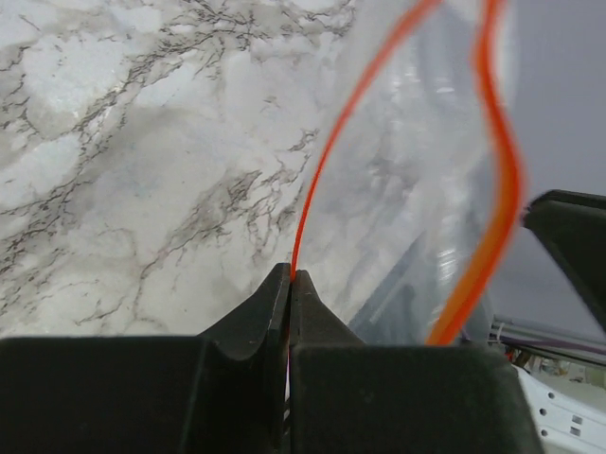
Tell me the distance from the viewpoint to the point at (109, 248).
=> 25.7 cm
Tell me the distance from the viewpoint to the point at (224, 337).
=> 7.8 cm
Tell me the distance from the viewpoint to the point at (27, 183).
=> 22.4 cm
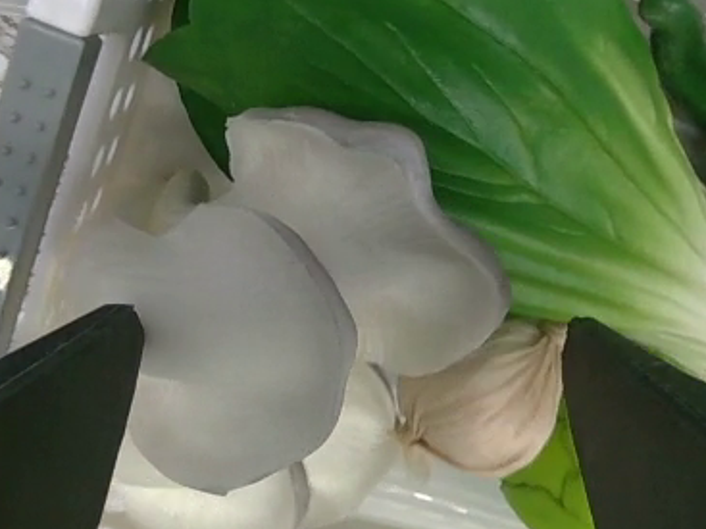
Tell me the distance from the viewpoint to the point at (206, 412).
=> 15.5 cm
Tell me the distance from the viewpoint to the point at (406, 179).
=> 15.0 cm
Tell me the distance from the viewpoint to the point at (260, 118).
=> 15.5 cm
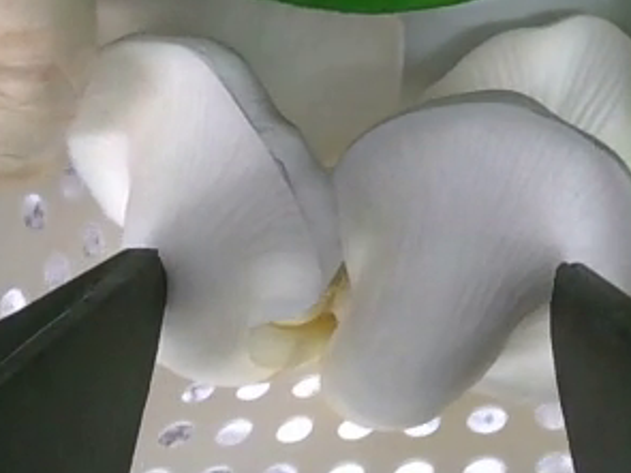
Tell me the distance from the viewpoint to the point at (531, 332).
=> 14.4 cm
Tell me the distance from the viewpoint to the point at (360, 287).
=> 14.3 cm
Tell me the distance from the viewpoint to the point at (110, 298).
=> 12.6 cm
